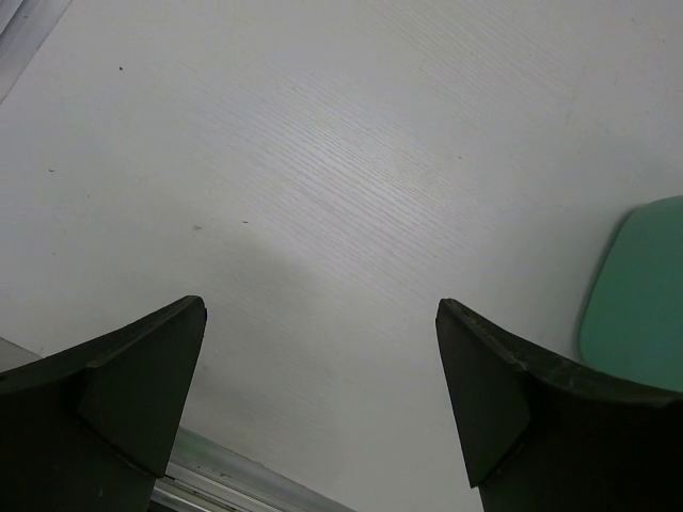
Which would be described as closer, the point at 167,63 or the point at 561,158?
the point at 167,63

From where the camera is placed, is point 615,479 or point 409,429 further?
point 409,429

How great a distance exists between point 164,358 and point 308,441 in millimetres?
240

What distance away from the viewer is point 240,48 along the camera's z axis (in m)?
0.31

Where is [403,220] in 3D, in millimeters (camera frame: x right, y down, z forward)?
(57, -32, 338)

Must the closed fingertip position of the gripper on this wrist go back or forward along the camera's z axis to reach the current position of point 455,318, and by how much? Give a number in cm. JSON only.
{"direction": "back", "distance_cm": 2.4}

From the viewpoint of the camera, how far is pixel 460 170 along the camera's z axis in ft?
1.13

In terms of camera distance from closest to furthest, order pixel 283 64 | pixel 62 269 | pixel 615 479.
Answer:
pixel 615 479 → pixel 62 269 → pixel 283 64

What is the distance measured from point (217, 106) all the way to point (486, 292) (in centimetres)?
26.1

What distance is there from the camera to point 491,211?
0.35 meters

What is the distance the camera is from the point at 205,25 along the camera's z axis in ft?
1.00

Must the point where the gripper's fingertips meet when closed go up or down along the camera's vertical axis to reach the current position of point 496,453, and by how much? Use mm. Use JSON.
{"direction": "down", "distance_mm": 27}

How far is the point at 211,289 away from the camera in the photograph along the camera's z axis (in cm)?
31.2

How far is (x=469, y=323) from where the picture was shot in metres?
0.12

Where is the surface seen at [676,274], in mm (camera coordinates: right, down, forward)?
(243, 10, 294)

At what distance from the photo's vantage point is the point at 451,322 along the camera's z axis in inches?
5.06

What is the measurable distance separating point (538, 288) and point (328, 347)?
0.621 ft

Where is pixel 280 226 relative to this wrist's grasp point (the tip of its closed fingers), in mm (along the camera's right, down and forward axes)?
(-35, -42, 171)

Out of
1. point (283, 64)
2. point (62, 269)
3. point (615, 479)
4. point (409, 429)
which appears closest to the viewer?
point (615, 479)

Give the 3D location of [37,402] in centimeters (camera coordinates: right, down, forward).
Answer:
(-4.9, 2.3, 6.8)

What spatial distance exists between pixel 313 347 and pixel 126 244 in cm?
15.7

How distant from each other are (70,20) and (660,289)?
462mm

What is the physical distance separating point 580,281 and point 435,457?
0.650 feet

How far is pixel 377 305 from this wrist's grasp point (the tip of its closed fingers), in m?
0.19

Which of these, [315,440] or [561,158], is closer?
[315,440]

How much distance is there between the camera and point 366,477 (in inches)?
13.23

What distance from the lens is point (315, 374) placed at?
1.073ft
